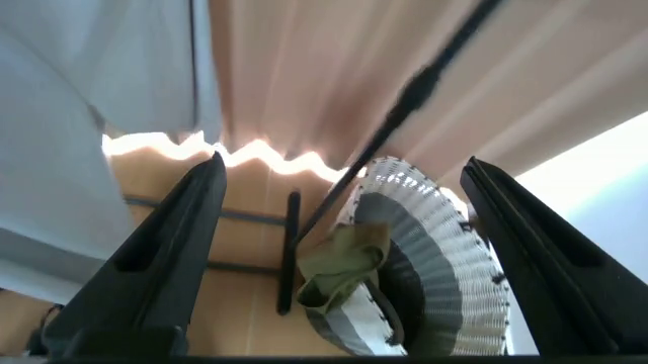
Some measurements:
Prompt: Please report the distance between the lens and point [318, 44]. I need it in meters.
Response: Estimated at 0.76 m.

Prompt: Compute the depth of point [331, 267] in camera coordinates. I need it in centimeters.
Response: Point [331, 267] sits about 60 cm away.

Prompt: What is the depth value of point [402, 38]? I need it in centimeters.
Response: Approximately 75 cm.

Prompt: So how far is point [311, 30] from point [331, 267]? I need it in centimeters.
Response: Around 51 cm.

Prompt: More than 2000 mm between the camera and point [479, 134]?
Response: nope

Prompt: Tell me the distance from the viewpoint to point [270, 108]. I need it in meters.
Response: Estimated at 0.97 m.

